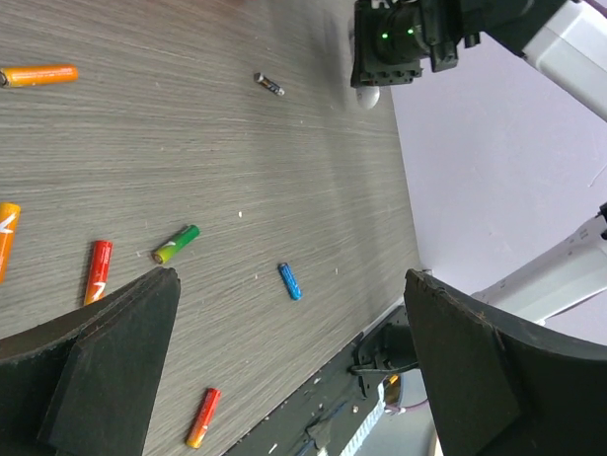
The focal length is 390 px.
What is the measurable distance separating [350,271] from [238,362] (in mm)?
241

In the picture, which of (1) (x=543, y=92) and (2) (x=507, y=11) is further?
(1) (x=543, y=92)

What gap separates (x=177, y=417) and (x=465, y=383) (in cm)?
24.7

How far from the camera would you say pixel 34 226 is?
0.22m

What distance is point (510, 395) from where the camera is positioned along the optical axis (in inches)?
3.00

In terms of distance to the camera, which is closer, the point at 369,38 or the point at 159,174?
the point at 159,174

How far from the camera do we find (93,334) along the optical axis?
86mm

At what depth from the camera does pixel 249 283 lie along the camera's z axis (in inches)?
14.28

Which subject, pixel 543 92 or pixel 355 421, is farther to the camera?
pixel 543 92

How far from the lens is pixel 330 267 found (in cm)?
49.2

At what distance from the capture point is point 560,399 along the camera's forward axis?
6.2cm

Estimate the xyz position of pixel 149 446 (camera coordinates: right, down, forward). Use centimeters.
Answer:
(-10.4, 14.8, 25.9)

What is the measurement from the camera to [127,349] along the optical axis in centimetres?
10.3

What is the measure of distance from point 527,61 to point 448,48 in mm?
71

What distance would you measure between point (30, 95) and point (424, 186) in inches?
28.16

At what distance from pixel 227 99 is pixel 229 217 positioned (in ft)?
0.38

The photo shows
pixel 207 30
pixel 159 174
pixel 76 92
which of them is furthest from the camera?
pixel 207 30

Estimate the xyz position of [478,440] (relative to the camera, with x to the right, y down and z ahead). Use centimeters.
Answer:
(4.1, 5.0, 9.0)

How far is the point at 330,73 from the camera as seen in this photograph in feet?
1.84

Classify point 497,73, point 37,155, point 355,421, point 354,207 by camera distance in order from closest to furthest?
point 37,155
point 355,421
point 354,207
point 497,73

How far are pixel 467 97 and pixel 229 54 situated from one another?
0.54 meters

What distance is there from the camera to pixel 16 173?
21.3 centimetres

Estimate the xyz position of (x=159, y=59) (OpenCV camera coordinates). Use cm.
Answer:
(-11.5, -13.5, 30.6)
